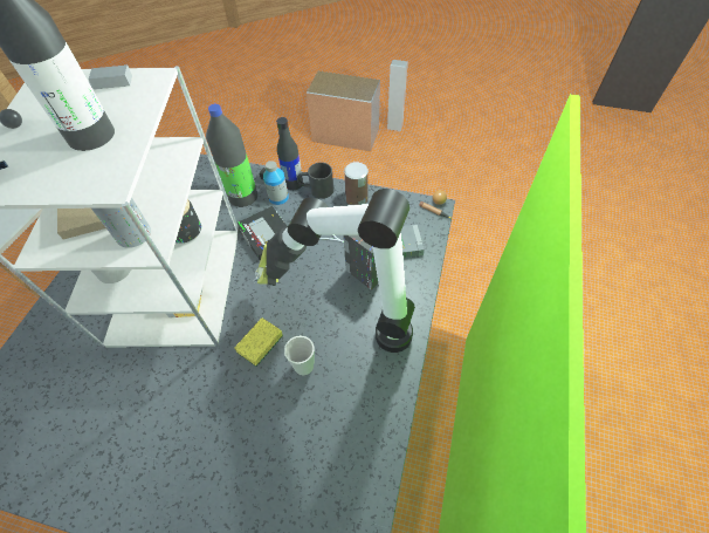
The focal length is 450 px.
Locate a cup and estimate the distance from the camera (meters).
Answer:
(300,353), 1.043 meters

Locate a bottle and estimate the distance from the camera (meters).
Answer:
(231, 158), 1.188 meters

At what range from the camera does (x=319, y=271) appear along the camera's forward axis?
1.203 m

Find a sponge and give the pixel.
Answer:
[259,341]

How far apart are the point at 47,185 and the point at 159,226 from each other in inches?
7.80

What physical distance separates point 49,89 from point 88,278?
47.0cm

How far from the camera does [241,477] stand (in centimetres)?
92.0

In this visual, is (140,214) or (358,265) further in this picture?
(358,265)

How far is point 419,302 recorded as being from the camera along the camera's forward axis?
3.746 ft

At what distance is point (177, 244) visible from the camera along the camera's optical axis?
3.430 feet

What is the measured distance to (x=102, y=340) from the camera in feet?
3.619

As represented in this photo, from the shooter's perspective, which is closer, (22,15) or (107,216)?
(22,15)

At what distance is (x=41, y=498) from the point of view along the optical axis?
908 millimetres

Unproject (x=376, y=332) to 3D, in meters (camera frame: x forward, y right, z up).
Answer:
(1.062, 0.051, -0.155)

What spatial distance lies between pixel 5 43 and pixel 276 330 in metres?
0.706

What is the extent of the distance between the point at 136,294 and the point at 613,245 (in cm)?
226.8

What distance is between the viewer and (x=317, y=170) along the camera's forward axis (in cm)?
134.6

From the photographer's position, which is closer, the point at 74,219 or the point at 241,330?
the point at 74,219

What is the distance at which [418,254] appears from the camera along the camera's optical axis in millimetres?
1219

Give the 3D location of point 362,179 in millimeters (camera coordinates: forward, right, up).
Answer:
(1238, 21, 238)
